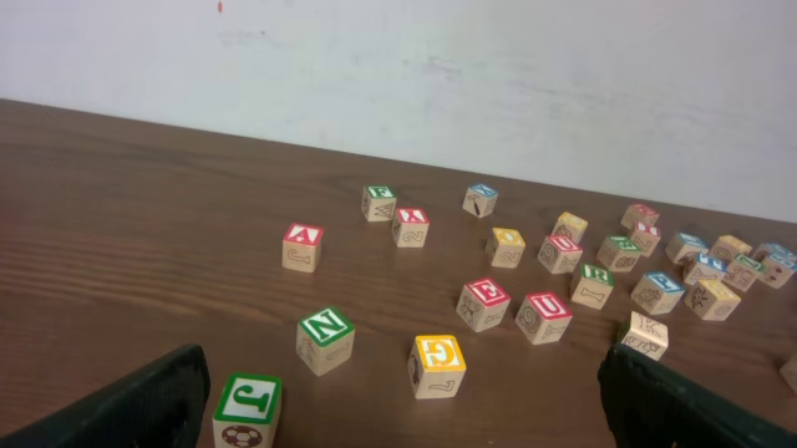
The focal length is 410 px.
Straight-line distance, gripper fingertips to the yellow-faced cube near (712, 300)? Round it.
Roughly 44cm
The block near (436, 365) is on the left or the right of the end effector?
Right
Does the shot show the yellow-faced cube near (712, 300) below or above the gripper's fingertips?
Above
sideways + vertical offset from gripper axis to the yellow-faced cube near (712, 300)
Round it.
Right by 31cm / down by 17cm
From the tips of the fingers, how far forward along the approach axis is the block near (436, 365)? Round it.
Roughly 13cm
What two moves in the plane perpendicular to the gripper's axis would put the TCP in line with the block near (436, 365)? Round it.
Right by 2cm / down by 13cm
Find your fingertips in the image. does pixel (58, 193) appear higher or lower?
Higher
